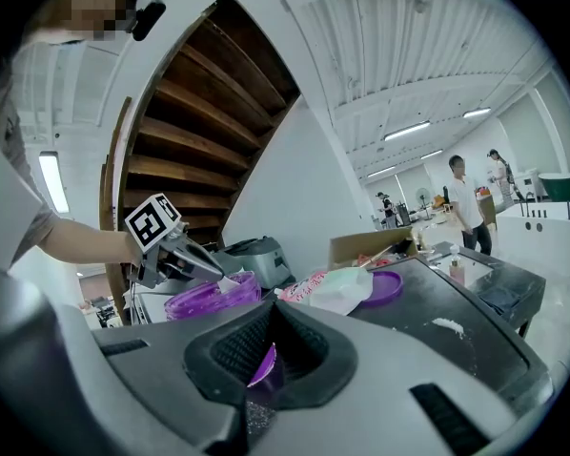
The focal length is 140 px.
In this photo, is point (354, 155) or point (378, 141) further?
point (354, 155)

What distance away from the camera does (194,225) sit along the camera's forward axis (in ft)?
4.928

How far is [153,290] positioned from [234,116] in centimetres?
147.2

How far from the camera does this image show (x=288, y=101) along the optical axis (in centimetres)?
134.2

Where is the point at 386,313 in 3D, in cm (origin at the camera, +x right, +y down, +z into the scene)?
(20.6, 17.0, 23.1)

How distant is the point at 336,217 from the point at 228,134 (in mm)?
1307

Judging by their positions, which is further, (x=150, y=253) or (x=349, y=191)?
(x=349, y=191)

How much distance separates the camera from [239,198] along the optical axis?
172.9cm

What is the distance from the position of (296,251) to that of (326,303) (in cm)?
126.1

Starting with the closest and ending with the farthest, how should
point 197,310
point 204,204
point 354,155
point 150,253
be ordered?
point 197,310 → point 150,253 → point 204,204 → point 354,155

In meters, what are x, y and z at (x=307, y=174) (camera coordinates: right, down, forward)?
(0.232, -0.554, 1.424)

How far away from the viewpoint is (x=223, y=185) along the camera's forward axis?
1.468 m

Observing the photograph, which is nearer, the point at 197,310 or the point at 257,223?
the point at 197,310

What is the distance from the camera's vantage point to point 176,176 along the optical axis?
97.6 centimetres

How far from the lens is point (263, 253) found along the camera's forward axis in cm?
112.8

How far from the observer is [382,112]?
1.935m

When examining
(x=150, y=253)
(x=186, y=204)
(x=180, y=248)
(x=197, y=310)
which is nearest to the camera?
(x=197, y=310)

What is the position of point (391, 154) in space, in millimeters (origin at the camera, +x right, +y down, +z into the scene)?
(3215, -2228, 3535)

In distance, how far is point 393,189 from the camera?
399.4cm

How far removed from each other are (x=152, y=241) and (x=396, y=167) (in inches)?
218.67

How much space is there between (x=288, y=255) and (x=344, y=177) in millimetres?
993

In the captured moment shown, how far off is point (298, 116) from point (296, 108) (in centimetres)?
12.0

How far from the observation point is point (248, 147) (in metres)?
1.439
